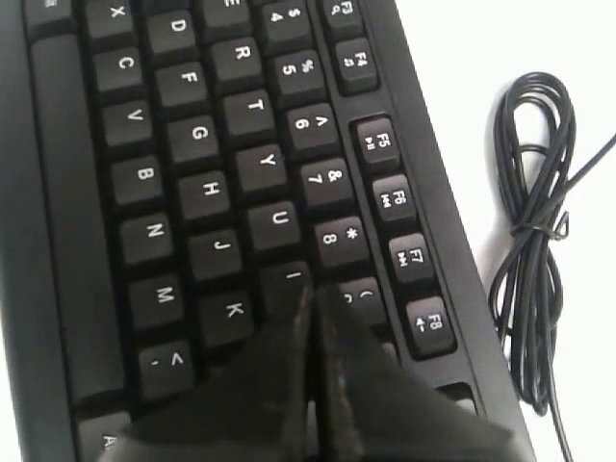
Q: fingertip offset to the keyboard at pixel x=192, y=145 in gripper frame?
left 3.7 cm, up 4.2 cm, forward 4.5 cm
